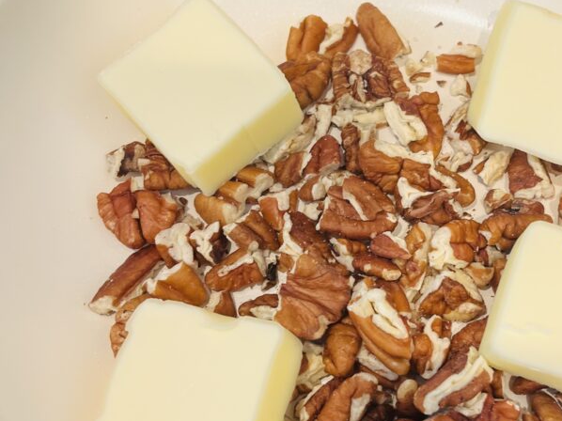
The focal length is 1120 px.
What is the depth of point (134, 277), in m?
0.254
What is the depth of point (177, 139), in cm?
24.9
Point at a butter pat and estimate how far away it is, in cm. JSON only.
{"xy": [199, 390], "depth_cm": 23.3}
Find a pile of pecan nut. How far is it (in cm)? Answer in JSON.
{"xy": [379, 287], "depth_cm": 24.9}
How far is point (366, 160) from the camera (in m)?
0.258
